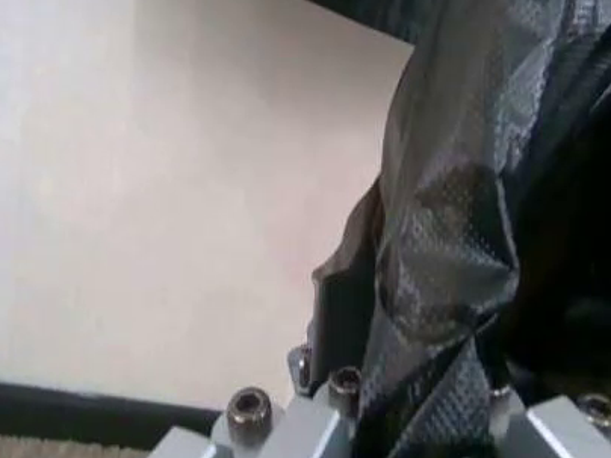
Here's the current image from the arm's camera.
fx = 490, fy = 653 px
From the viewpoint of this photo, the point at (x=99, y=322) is 47.0 cm away.
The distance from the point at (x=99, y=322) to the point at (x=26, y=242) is 8.3 cm.
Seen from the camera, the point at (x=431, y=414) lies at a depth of 8.6 cm.
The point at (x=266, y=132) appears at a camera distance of 41.3 cm.
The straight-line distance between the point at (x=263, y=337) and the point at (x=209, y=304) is 6.5 cm.
